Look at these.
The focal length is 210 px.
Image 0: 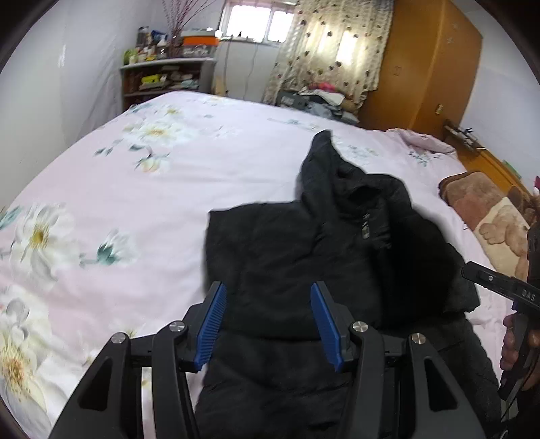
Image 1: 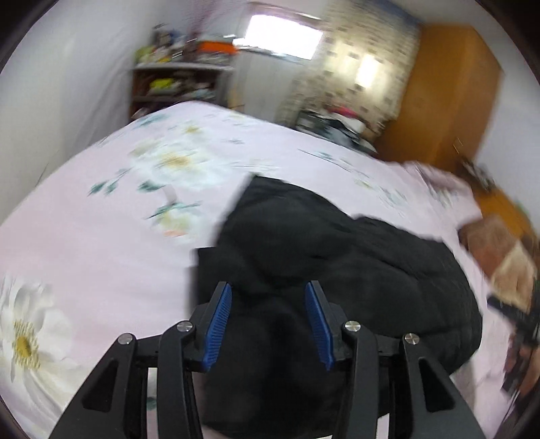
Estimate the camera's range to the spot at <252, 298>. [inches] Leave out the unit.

6.1

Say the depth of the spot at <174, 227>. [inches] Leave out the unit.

10.4

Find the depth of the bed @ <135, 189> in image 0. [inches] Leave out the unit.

11.4

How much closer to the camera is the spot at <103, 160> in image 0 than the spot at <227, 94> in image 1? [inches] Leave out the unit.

42.0

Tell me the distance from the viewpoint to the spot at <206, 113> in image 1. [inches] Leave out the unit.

27.8

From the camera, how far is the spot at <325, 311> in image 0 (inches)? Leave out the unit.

3.5

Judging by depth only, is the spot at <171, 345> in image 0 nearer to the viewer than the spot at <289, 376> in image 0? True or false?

True.

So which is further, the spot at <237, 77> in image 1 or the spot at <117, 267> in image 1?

spot at <237, 77> in image 1

